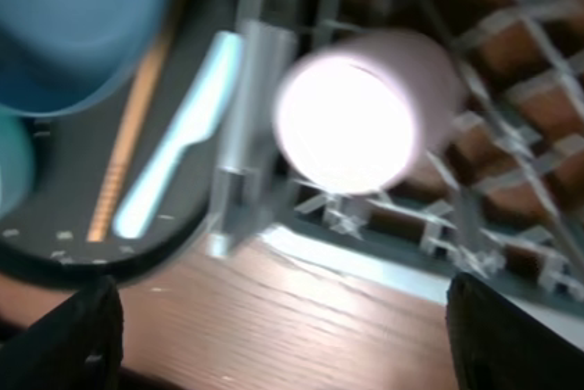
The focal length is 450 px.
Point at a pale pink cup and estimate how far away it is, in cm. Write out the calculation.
Location: (369, 100)
Edges: (335, 45), (402, 177)
Span in the image = √((402 - 335)² + (177 - 45)²) = 148 px
Actual span ≈ 5.6 cm
Distance from the camera = focal length × actual span / span in the image = 450 × 5.6 / 148 = 17.0 cm
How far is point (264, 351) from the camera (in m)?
0.34
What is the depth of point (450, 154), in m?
0.26
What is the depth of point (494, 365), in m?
0.08
